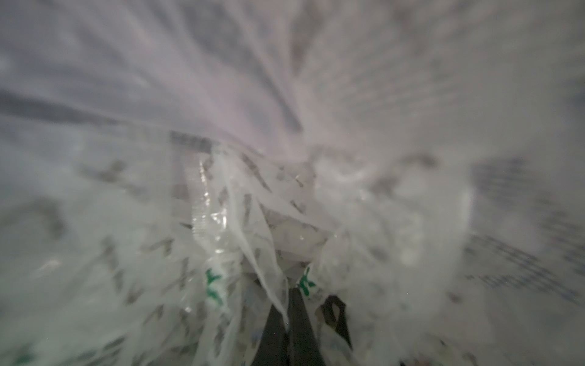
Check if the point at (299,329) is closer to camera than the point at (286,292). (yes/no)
Yes
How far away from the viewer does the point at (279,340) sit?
~2.5 in
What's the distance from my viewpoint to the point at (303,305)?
~3.2 in
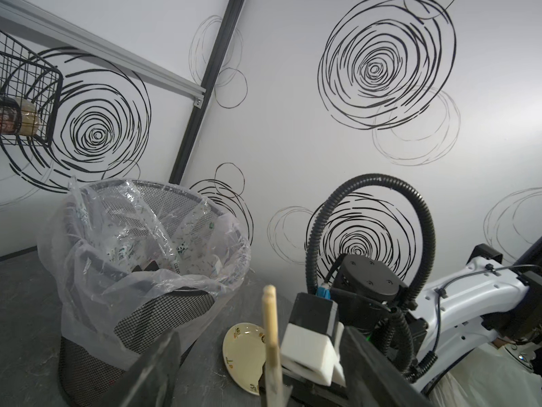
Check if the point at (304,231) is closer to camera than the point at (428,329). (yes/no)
No
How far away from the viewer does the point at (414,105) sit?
~24.5 in
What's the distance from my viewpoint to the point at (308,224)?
~29.5 in
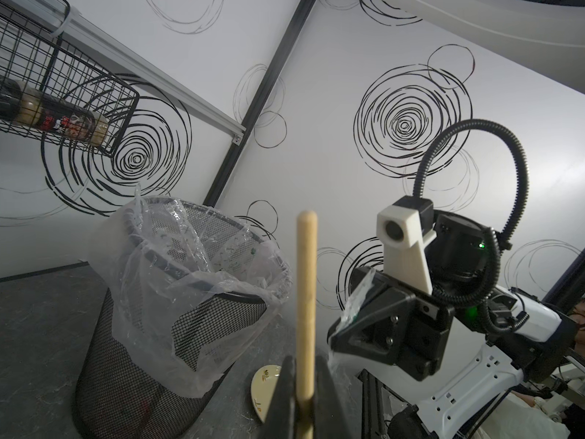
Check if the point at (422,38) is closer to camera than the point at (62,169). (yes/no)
No
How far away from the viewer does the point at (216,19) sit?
~22.1 in
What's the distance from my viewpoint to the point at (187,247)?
~16.4 in
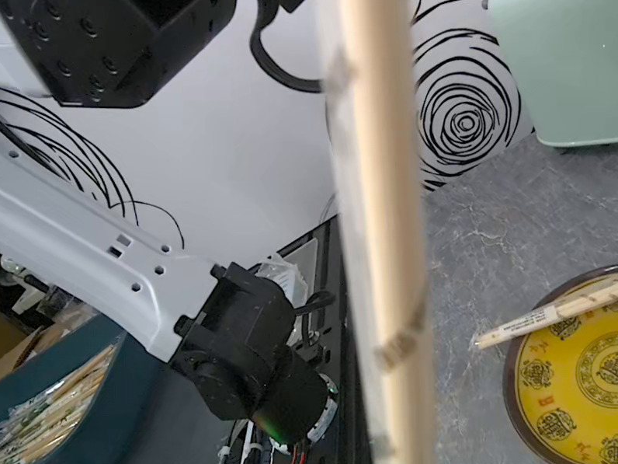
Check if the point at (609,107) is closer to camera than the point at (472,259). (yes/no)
Yes
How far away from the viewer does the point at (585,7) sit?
~14.6 in
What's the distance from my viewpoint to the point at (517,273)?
~16.8 in
